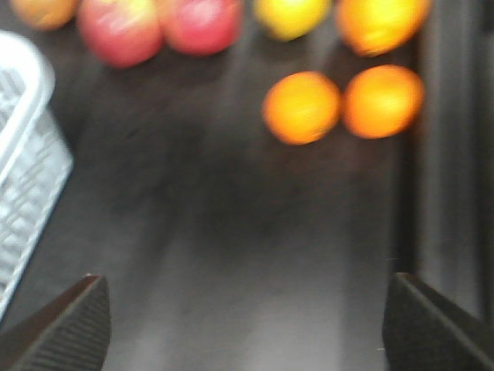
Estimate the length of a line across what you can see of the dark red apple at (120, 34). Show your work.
Physical size ≈ 9.0 cm
Edge pixels: (81, 34), (161, 34)
Size in pixels = 161 - 81 = 80 px
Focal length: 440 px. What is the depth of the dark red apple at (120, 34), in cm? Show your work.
Distance from the camera = focal length * physical size / size in pixels = 440 * 9.0 / 80 = 49.5 cm
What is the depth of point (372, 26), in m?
0.51
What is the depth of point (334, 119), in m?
0.53
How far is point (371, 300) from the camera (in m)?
0.44
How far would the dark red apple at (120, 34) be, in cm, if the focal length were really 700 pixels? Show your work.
Distance from the camera = focal length * physical size / size in pixels = 700 * 9.0 / 80 = 78.8 cm
